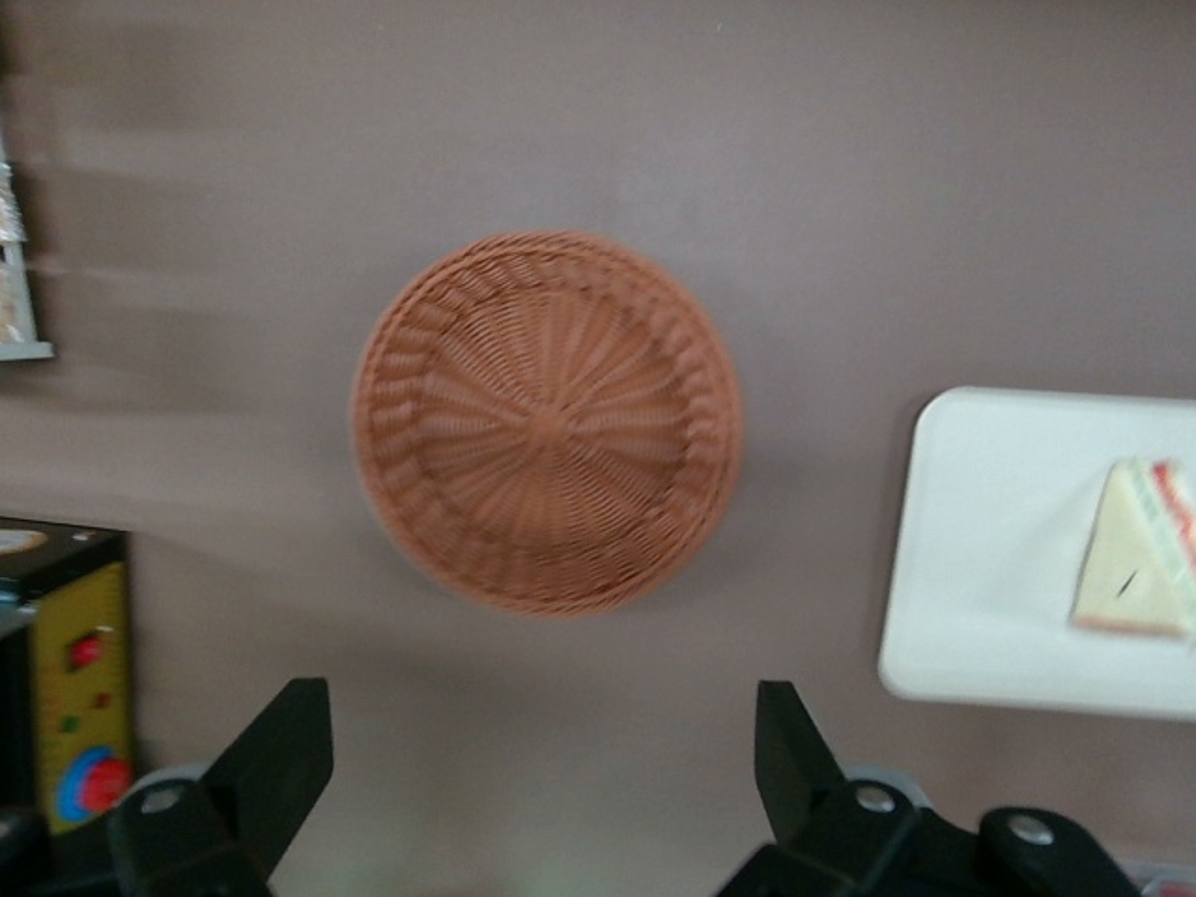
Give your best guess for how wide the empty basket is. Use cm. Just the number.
29.2
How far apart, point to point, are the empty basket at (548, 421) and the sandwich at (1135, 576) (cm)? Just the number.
50.4
